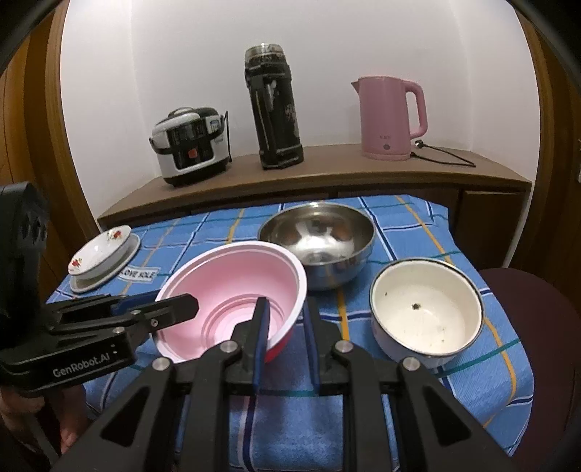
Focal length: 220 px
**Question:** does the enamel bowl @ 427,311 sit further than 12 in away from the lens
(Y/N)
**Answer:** N

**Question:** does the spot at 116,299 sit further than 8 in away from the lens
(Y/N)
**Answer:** N

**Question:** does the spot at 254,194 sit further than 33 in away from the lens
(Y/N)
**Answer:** N

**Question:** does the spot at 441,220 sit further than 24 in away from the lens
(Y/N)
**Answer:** N

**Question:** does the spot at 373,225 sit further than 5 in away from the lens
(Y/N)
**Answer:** Y

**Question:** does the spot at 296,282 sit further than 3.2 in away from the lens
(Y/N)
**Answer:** Y

